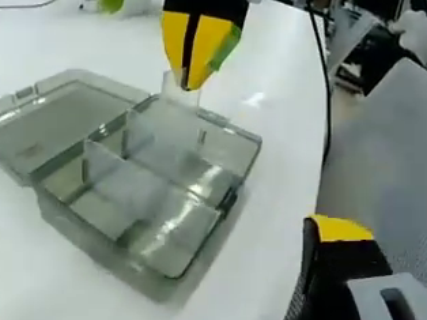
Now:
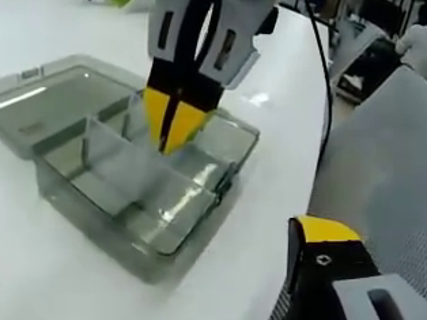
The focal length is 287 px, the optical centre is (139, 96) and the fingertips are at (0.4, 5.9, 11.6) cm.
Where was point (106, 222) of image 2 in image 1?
[109, 247]
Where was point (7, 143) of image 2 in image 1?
[6, 170]
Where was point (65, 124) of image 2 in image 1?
[63, 147]
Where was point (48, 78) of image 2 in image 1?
[43, 96]
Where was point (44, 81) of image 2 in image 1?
[39, 99]
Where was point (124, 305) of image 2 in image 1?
out of view
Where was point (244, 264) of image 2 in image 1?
[252, 278]
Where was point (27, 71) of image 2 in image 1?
[22, 90]
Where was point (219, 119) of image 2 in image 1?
[219, 128]
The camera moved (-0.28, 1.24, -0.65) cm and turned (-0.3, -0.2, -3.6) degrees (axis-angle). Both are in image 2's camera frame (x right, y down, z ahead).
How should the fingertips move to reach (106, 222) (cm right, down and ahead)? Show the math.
In image 1: (109, 247)
Lens distortion: too large to triangulate
Depth ≈ 15.0 cm
Right of the camera ≈ -1.8 cm
Down from the camera ≈ 7.1 cm
Offset = (right, down, depth) - fingertips = (-1.8, 7.1, 15.0) - (0.4, 5.9, 11.6) = (-2.2, 1.2, 3.4) cm
Between the fingers? no
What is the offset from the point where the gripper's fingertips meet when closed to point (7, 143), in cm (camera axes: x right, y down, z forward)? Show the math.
In image 1: (6, 170)
Lens distortion: too large to triangulate
Depth ≈ 20.4 cm
Right of the camera ≈ -10.2 cm
Down from the camera ≈ 3.6 cm
Offset = (right, down, depth) - fingertips = (-10.2, 3.6, 20.4) - (0.4, 5.9, 11.6) = (-10.6, -2.3, 8.8) cm
Between the fingers? no
